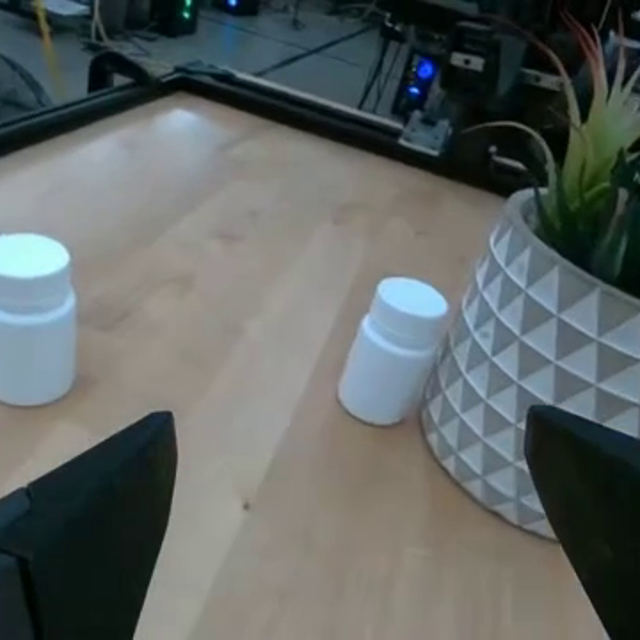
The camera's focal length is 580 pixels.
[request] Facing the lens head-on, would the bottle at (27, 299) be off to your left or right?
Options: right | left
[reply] right
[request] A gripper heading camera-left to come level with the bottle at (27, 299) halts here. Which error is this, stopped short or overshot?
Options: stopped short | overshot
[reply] stopped short
